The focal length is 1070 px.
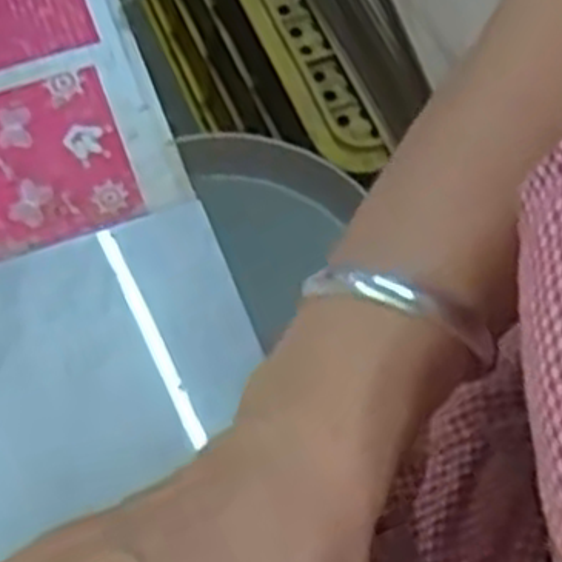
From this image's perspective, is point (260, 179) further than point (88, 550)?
Yes

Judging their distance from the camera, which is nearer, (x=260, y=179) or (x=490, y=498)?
(x=490, y=498)

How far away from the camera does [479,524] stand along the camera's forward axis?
39.3 centimetres

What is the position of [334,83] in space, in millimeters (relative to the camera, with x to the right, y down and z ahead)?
(45, -164, 893)

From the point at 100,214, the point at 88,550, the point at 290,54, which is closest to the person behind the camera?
the point at 88,550

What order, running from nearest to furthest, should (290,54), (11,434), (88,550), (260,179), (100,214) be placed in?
1. (88,550)
2. (11,434)
3. (100,214)
4. (260,179)
5. (290,54)

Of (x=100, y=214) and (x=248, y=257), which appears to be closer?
(x=100, y=214)

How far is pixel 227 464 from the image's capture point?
0.297m

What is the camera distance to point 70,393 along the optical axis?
37.5 centimetres

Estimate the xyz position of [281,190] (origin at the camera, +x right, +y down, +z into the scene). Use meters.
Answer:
(0.000, -0.071, 0.844)

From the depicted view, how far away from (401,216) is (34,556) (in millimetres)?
147

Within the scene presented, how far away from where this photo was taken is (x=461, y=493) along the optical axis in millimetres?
403

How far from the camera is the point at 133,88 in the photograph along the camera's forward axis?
434 millimetres

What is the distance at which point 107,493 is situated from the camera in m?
0.372

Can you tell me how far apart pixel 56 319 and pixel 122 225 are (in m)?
0.045

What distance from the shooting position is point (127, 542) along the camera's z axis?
0.277 metres

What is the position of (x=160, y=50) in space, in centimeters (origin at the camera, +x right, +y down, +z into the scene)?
(-13.4, -26.0, 118.8)

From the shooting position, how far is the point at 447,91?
1.187ft

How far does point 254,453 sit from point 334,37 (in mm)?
626

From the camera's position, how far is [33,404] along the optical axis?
37.0cm

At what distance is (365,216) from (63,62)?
0.531 feet

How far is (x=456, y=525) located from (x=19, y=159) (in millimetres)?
213

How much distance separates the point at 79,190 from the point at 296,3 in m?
0.549
